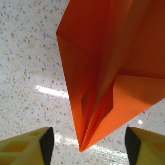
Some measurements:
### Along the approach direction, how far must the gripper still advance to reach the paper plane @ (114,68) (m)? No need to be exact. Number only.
0.03

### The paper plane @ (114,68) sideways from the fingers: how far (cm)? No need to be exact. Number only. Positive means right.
2

